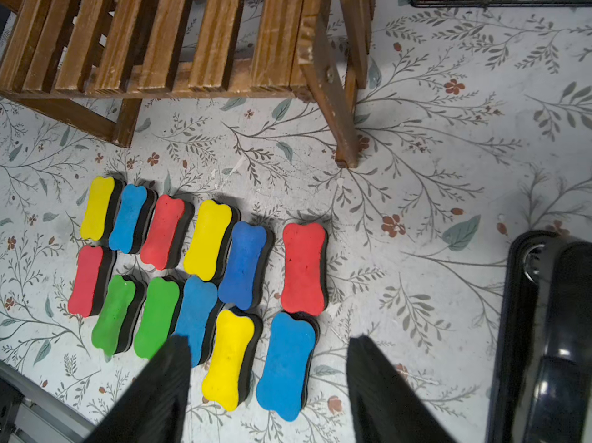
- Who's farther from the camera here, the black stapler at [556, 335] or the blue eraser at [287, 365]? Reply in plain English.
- Between the black stapler at [556, 335] and the blue eraser at [287, 365], the greater distance from the camera belongs to the blue eraser.
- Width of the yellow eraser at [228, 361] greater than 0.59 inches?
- Yes
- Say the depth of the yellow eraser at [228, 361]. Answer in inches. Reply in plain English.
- The depth at the yellow eraser at [228, 361] is 10.6 inches.
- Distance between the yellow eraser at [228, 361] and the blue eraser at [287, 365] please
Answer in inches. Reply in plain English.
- A straight line from the yellow eraser at [228, 361] to the blue eraser at [287, 365] would be 2.1 inches long.
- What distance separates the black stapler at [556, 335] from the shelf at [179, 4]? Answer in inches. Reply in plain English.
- Measured in 3D, the distance from the black stapler at [556, 335] to the shelf at [179, 4] is 11.4 inches.
